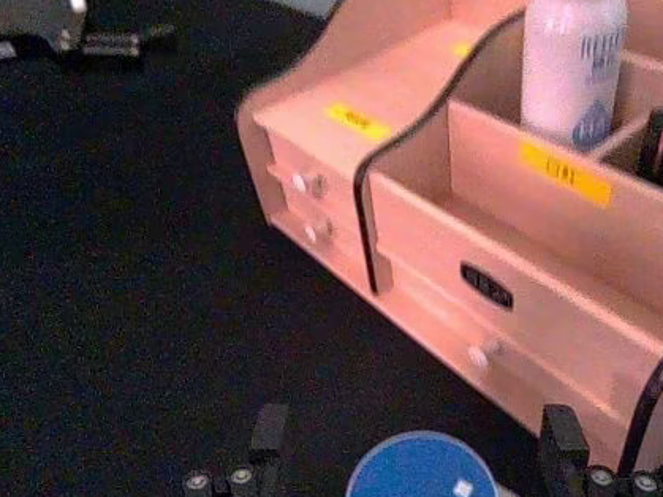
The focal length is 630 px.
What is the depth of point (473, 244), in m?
0.27
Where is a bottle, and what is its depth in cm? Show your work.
Pixel: (575, 16)
Endpoints: (526, 18), (623, 33)
Size in the image = √((623 - 526)² + (33 - 18)²) = 98 px
Physical size ≈ 4.2 cm
Distance = focal length · physical size / size in the image = 630 · 4.2 / 98 = 27.0 cm
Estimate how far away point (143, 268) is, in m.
0.41
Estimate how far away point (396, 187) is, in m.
0.30
